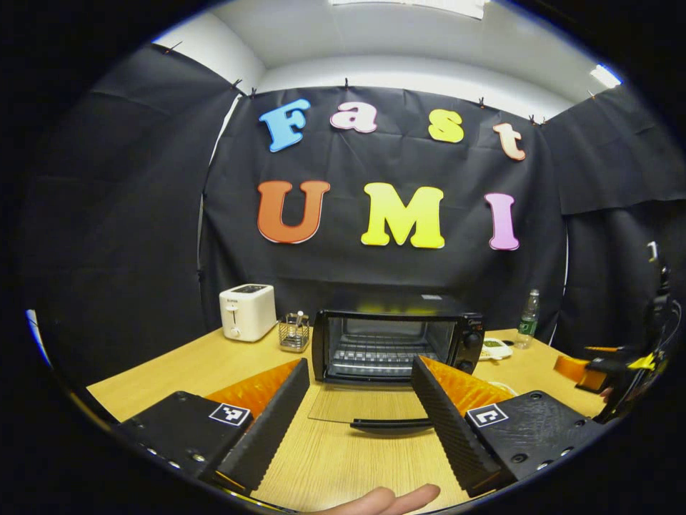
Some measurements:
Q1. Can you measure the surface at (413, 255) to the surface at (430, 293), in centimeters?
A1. Around 17.7 centimeters, point to point.

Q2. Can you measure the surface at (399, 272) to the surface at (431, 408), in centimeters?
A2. Around 74.7 centimeters, point to point.

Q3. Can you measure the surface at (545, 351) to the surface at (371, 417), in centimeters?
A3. Around 55.5 centimeters, point to point.

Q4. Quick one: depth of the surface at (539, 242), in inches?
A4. The surface at (539, 242) sits about 28.0 inches away.

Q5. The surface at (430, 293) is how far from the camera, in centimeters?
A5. It's 80.7 centimeters away.

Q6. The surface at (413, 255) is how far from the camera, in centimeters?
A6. Approximately 81.6 centimeters.

